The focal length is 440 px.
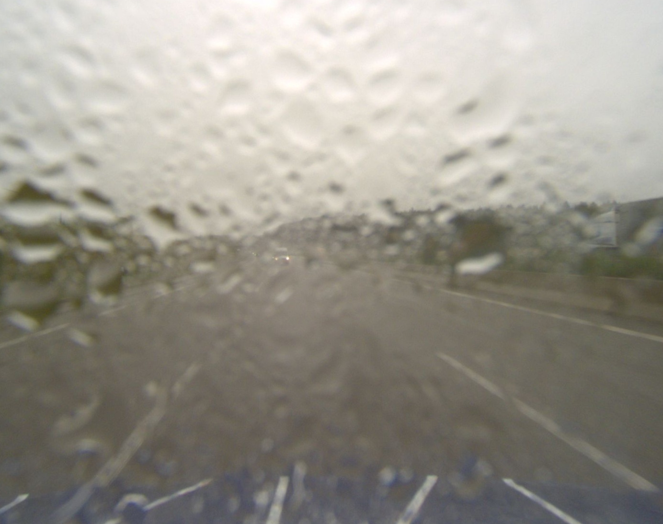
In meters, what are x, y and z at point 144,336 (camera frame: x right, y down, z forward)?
(-3.98, 1.57, 8.78)

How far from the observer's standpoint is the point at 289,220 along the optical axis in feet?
11.6

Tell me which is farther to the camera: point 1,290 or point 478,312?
point 1,290

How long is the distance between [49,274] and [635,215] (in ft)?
100

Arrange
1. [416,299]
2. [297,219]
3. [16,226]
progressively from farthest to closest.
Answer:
[16,226] → [416,299] → [297,219]

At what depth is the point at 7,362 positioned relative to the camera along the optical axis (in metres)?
6.66

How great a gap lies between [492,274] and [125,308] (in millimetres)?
12702

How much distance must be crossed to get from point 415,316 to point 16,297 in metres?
16.1

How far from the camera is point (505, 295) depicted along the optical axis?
48.4 feet

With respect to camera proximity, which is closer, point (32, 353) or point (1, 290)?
point (32, 353)

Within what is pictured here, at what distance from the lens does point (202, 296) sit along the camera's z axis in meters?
17.5

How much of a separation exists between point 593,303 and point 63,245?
91.0ft

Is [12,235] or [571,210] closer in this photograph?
[571,210]

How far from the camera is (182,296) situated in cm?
1737

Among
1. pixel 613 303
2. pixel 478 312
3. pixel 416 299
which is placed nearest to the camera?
pixel 613 303

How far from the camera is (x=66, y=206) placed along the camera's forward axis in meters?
41.7

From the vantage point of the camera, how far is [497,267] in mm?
16469

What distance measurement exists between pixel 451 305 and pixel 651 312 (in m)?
4.64

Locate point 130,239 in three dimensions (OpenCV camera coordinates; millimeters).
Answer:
(-20086, -2216, 40995)

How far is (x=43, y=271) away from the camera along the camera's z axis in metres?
19.9

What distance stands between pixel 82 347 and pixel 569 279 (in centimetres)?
1155

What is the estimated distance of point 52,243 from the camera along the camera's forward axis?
81.9 ft

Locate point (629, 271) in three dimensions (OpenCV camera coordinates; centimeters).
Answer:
(682, 23, 1104)
